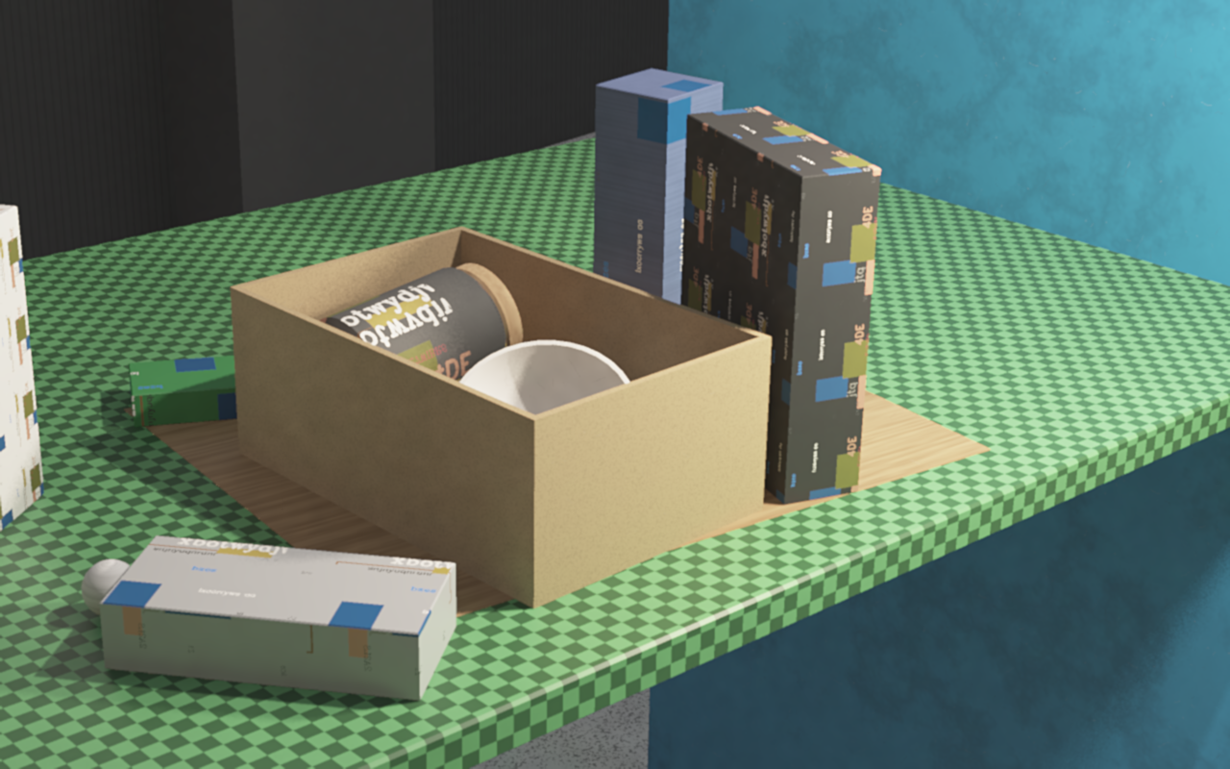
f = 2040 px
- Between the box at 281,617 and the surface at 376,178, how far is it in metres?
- 3.41 m
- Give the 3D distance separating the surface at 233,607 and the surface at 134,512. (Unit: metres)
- 0.23 m
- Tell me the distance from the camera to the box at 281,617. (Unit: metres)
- 1.10 m
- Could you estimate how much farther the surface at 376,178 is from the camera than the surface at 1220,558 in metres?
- 2.61 m
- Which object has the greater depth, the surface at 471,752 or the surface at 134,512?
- the surface at 134,512
